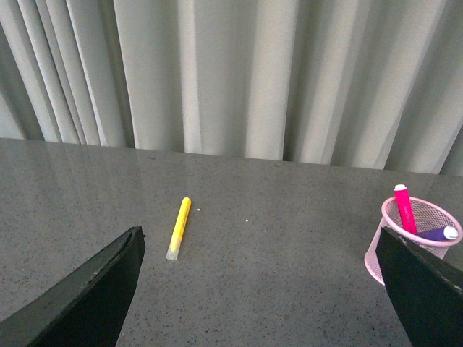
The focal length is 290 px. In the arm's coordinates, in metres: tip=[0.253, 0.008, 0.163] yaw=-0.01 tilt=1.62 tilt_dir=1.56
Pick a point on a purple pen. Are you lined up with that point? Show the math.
Purple pen: at (444, 233)
Going straight down, the gripper lands: below the image
Offset right in the image ≈ 0.244 m
Offset up in the image ≈ 0.183 m
Image right, in the arm's axes = (cos(yaw), sin(yaw)) = (cos(-0.01), sin(-0.01)) = (1.000, -0.010)
Image up, in the arm's axes = (-sin(yaw), cos(yaw)) = (0.010, 1.000)
Move = offset right * image right + offset up * image up = 0.244 * (1.000, -0.010) + 0.183 * (0.010, 1.000) = (0.246, 0.181) m
New position = tip + move = (0.253, 0.008) + (0.246, 0.181) = (0.499, 0.189) m
Distance to move = sqrt(0.246^2 + 0.181^2) = 0.305 m
Lined up (within 0.02 m)? 0.305 >= 0.02, so no
